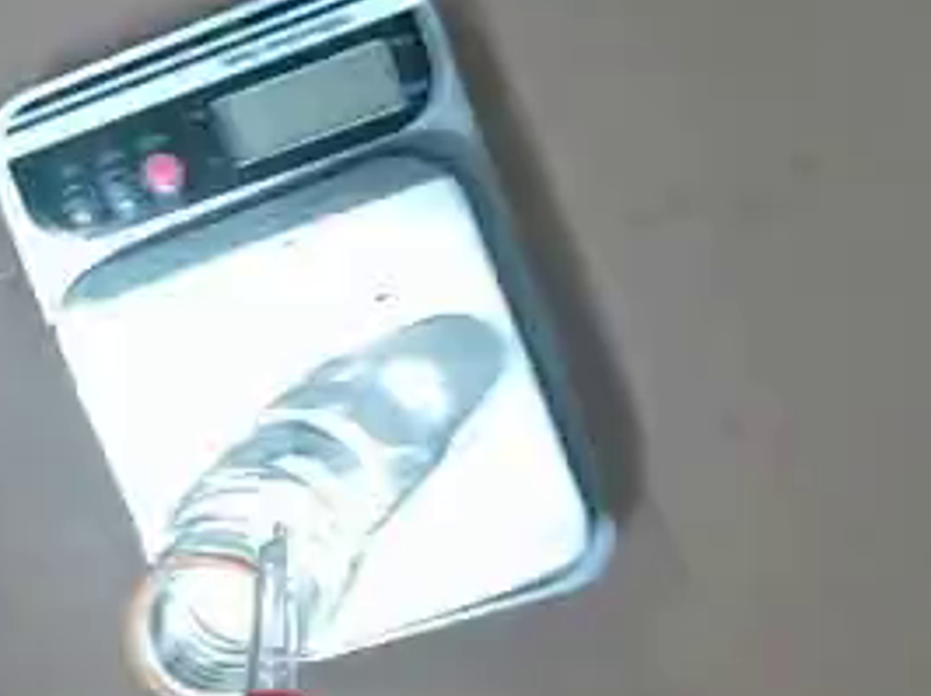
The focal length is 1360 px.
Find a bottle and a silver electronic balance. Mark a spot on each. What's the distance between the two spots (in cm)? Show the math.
Bottle: pixel (267, 540), depth: about 32.2 cm
Silver electronic balance: pixel (246, 194), depth: about 41.6 cm
Difference across the image: about 9.1 cm
Depth difference = 41.6 - 32.2 = 9.4 cm
Distance = sqrt(difference across the image^2 + depth difference^2) = sqrt(9.1^2 + 9.4^2) = 13.1 cm
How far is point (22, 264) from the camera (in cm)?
45.5
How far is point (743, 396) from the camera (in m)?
0.427
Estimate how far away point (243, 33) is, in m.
0.410
